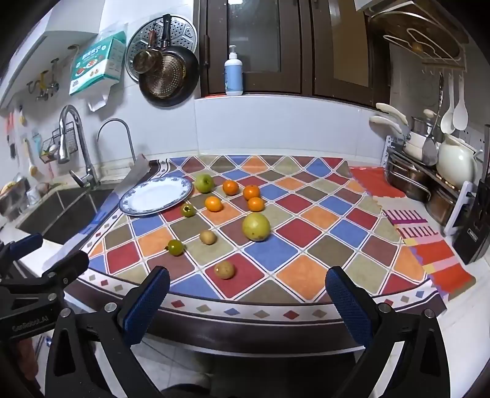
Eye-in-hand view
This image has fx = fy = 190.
The yellow-green fruit at 256,227 lies at roughly 31.6 cm from the camera.
From the lens, the soap bottle at 233,80 is about 51.0 cm away.
The yellow-green fruit at 256,227 is roughly 4.8 cm across.
